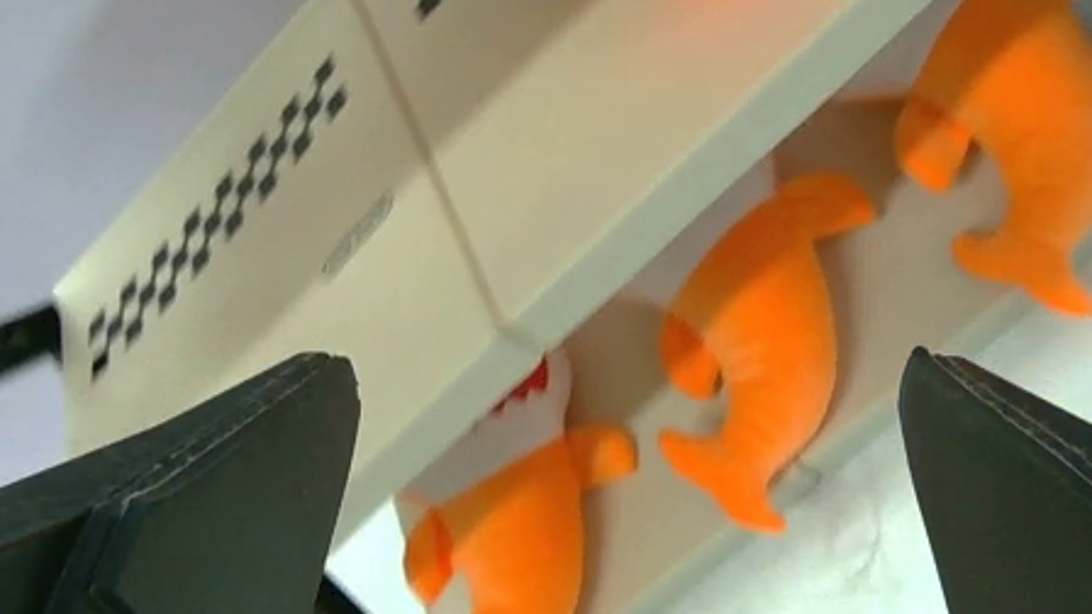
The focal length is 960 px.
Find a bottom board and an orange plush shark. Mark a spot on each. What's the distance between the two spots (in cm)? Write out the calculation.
Bottom board: at (659, 534), depth ≈ 46.8 cm
Orange plush shark: at (749, 322), depth ≈ 42.6 cm
Gap across the image ≈ 11.4 cm
Depth gap = 46.8 − 42.6 = 4.2 cm
Total distance = √(gap across the image² + depth gap²) = √(11.4² + 4.2²) = 12.1 cm
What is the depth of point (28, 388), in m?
0.67
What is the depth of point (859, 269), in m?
0.46
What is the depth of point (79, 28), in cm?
52.1
